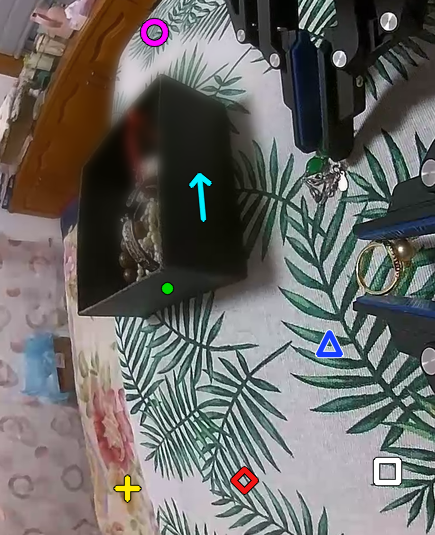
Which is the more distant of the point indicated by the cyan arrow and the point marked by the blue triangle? The point indicated by the cyan arrow.
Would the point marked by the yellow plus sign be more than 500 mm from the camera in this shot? Yes.
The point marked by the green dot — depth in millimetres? 196 mm.
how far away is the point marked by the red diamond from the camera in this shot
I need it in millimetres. 184 mm.
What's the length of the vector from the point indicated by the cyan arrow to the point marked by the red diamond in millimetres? 183 mm.
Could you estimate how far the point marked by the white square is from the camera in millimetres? 121 mm.
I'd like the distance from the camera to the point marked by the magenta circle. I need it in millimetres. 363 mm.
